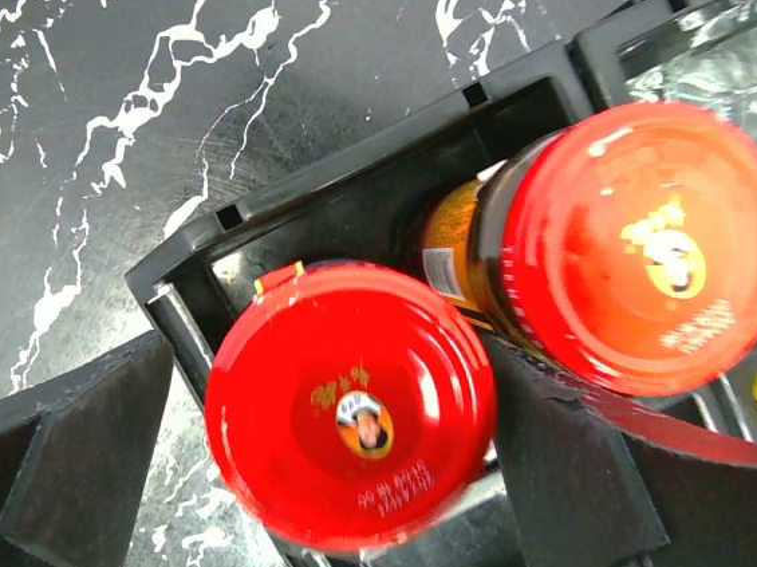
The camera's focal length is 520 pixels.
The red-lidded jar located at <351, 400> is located 3.9 centimetres from the end effector's fingertips.
